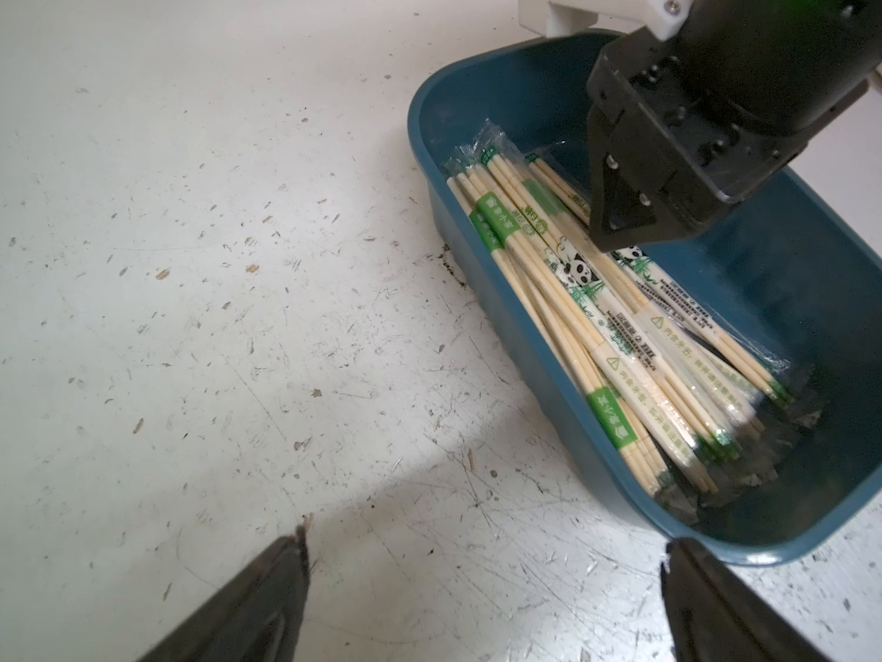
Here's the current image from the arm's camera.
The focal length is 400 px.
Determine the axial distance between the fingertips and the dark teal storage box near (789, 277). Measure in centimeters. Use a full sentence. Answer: Moving straight along its axis, the tool tip reaches the level of the dark teal storage box near (789, 277) after 14.3 cm.
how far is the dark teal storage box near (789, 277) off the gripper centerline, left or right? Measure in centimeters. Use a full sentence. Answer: For the fingers to line up with the dark teal storage box near (789, 277), the hand should shift 16.5 cm right.
